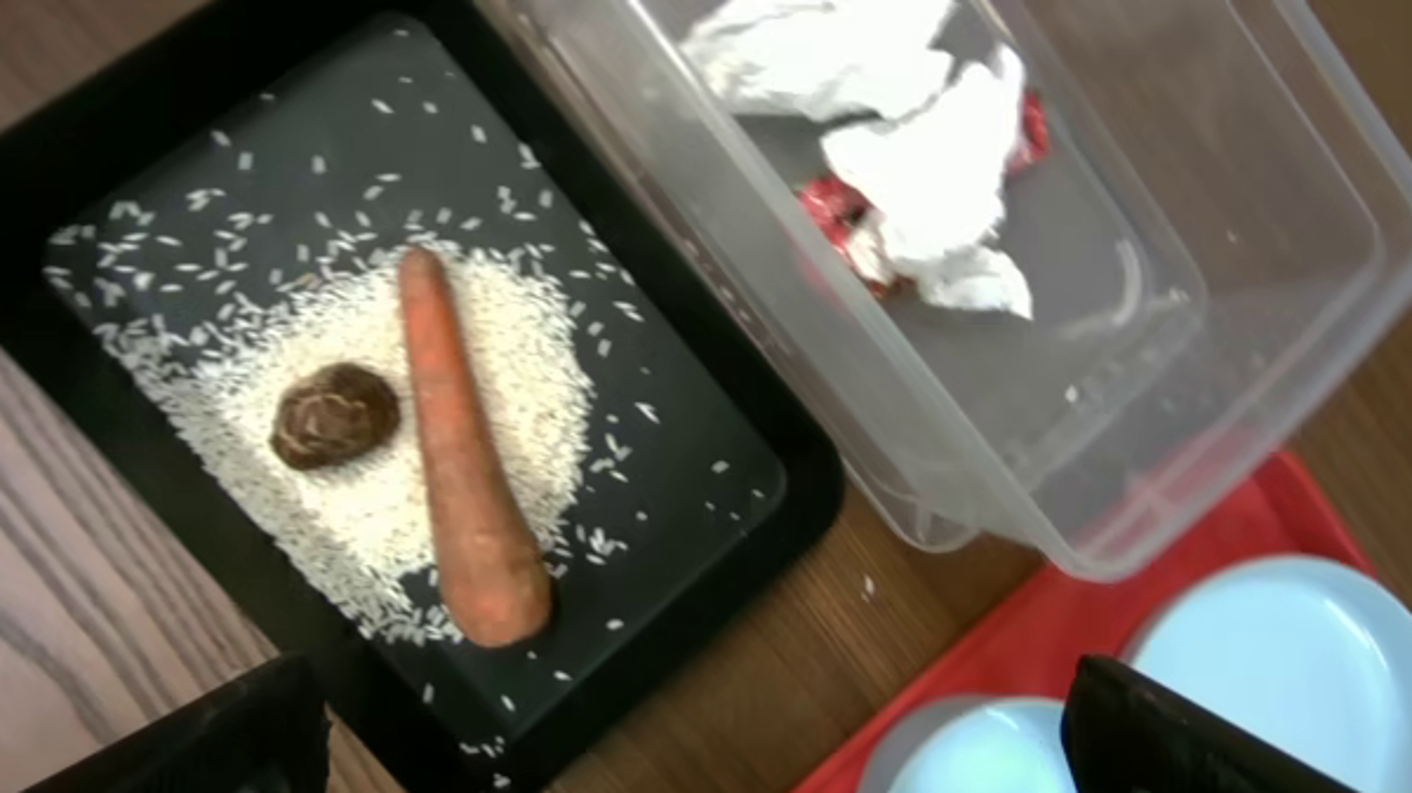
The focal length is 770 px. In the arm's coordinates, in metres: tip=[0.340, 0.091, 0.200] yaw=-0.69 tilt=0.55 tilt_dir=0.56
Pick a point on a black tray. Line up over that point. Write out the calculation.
Black tray: at (111, 137)
Spot straight below the gripper: (596, 545)
Error right in the picture ≈ -0.166 m
Error up in the picture ≈ 0.139 m
Picture right, in the arm's axes = (cos(yaw), sin(yaw)) = (cos(-0.69), sin(-0.69)) = (0.771, -0.637)
Picture up, in the arm's axes = (-sin(yaw), cos(yaw)) = (0.637, 0.771)
Move = error right * picture right + error up * picture up = -0.166 * (0.771, -0.637) + 0.139 * (0.637, 0.771) = (-0.039, 0.213) m
Goal = tip + move = (0.340, 0.091) + (-0.039, 0.213) = (0.301, 0.304) m
Length of the move = sqrt((-0.039)^2 + 0.213^2) = 0.217 m
Already lined up (within 0.02 m)? 0.217 >= 0.02, so no
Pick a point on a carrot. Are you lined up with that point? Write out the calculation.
Carrot: at (497, 587)
Spot straight below the gripper: (596, 545)
Error right in the picture ≈ -0.036 m
Error up in the picture ≈ -0.010 m
Picture right, in the arm's axes = (cos(yaw), sin(yaw)) = (cos(-0.69), sin(-0.69)) = (0.771, -0.637)
Picture up, in the arm's axes = (-sin(yaw), cos(yaw)) = (0.637, 0.771)
Move = error right * picture right + error up * picture up = -0.036 * (0.771, -0.637) + (-0.010) * (0.637, 0.771) = (-0.034, 0.015) m
Goal = tip + move = (0.340, 0.091) + (-0.034, 0.015) = (0.306, 0.106) m
Length of the move = sqrt((-0.034)^2 + 0.015^2) = 0.037 m
Lined up (within 0.02 m)? 0.037 >= 0.02, so no
